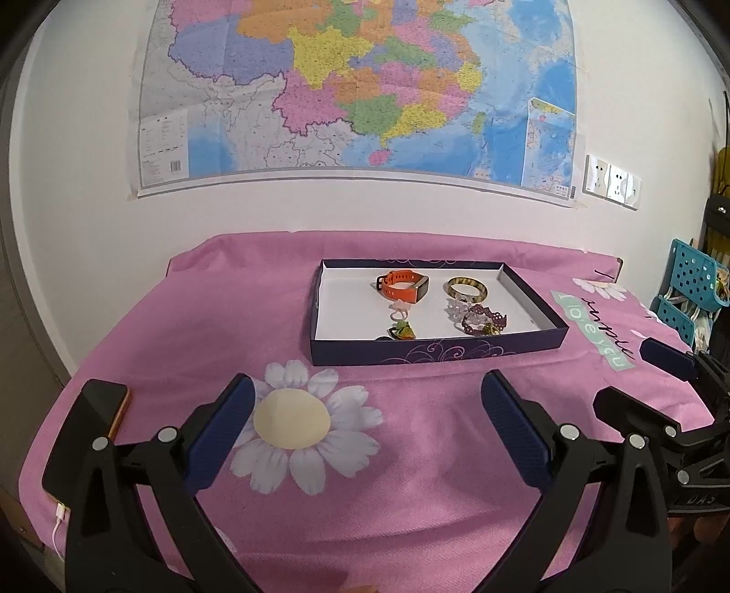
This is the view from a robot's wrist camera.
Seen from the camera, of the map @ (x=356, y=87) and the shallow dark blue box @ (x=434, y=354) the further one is the map.
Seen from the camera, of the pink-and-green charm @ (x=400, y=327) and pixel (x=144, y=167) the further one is pixel (x=144, y=167).
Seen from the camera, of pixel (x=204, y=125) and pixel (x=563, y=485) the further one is pixel (x=204, y=125).
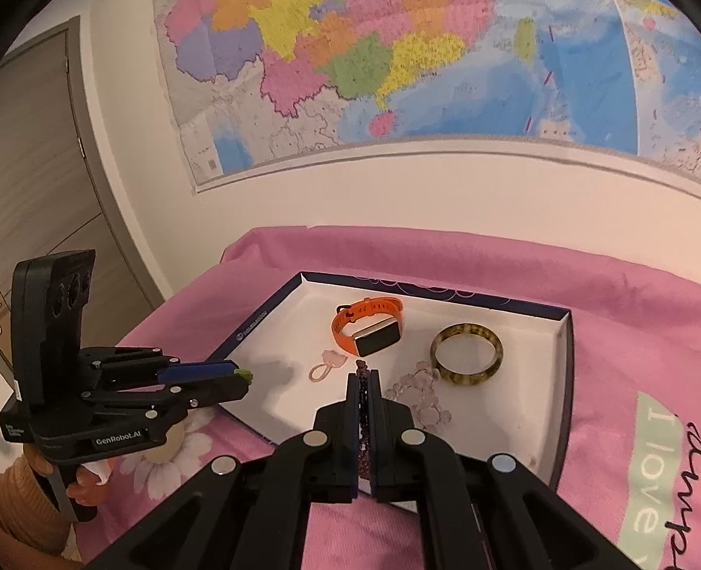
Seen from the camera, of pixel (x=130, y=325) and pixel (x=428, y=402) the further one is pixel (x=130, y=325).
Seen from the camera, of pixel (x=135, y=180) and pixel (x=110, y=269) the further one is pixel (x=110, y=269).
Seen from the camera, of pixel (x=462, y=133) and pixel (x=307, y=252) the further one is pixel (x=307, y=252).
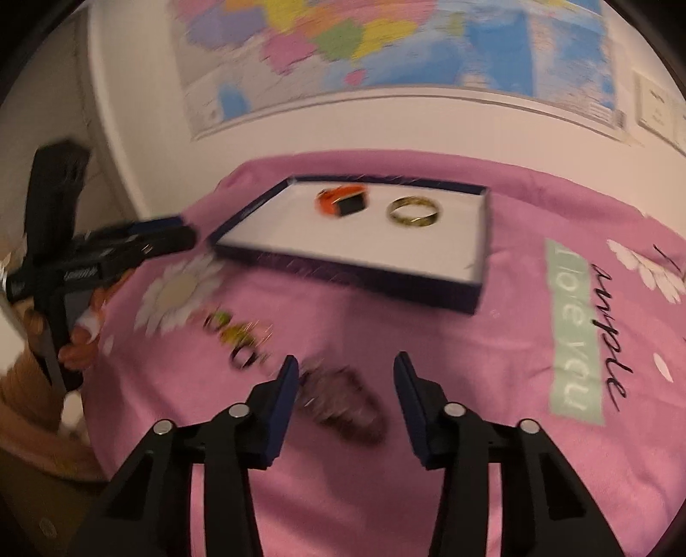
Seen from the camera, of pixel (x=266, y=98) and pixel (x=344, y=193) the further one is pixel (x=266, y=98).
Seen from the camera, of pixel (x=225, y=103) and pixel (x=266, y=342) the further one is pixel (x=225, y=103).
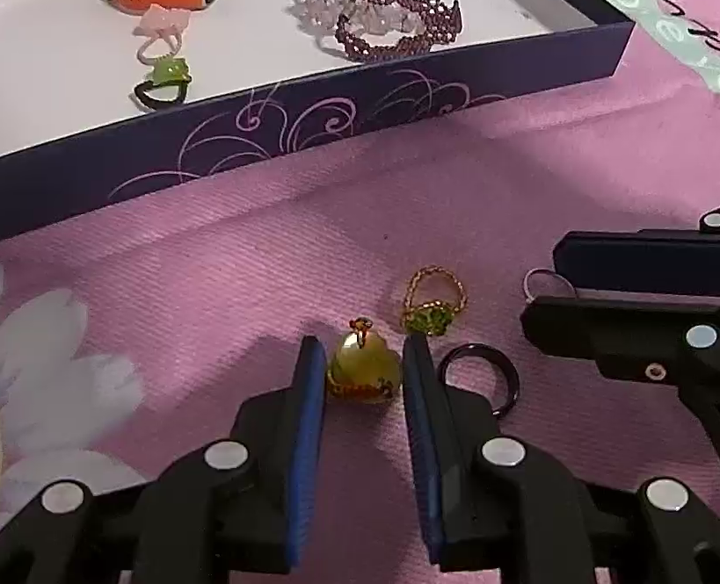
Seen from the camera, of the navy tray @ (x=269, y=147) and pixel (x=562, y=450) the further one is the navy tray @ (x=269, y=147).
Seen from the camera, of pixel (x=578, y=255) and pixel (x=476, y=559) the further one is pixel (x=578, y=255).
